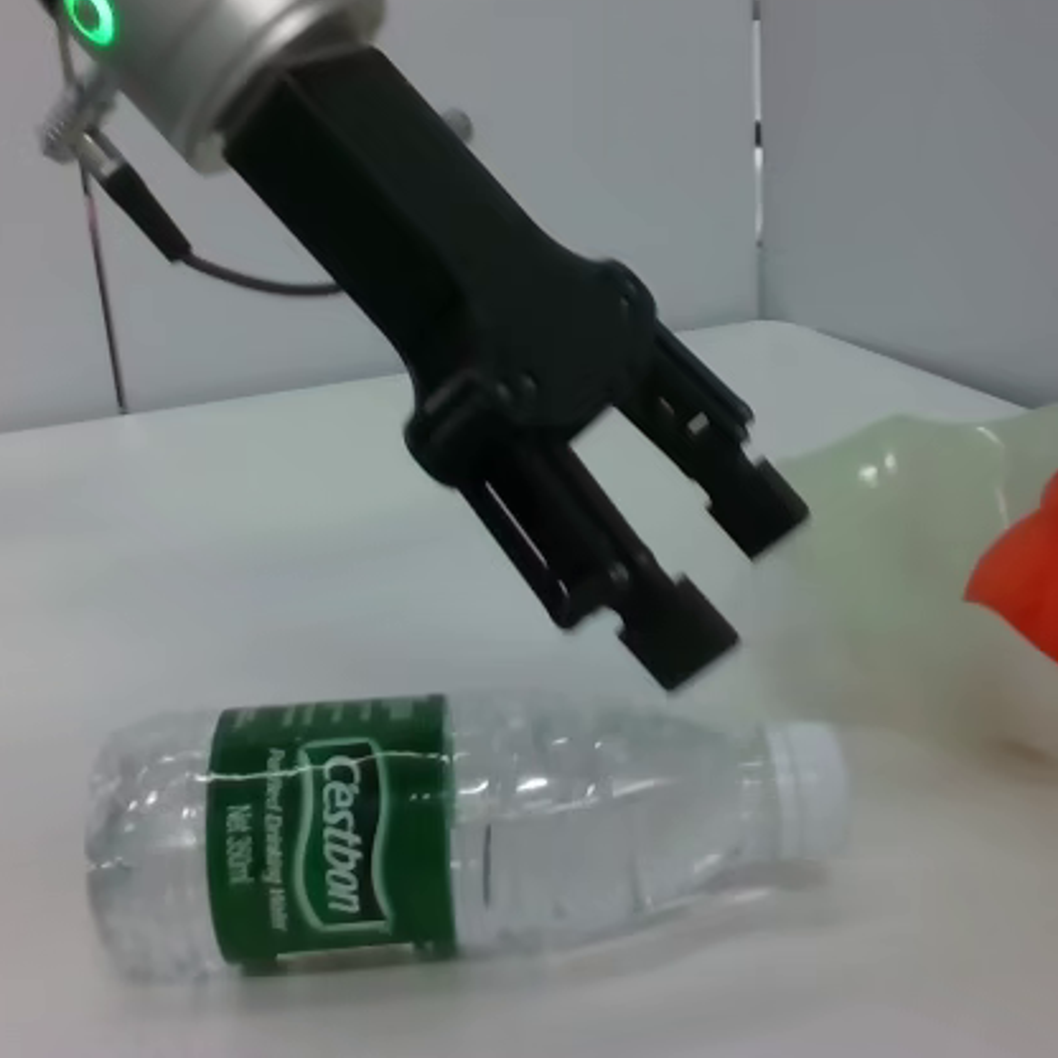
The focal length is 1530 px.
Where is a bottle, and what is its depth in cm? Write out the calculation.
Pixel: (446, 827)
Edge pixels: (86, 854), (844, 791)
Apparent size = √((844 - 86)² + (854 - 791)²) = 761 px
Real size ≈ 17.6 cm
Distance = focal length × real size / apparent size = 1530 × 17.6 / 761 = 35.4 cm
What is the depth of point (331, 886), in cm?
34.2
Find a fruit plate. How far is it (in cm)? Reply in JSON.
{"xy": [873, 639], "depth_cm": 44.4}
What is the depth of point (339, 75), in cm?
34.5
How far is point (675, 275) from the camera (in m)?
0.97
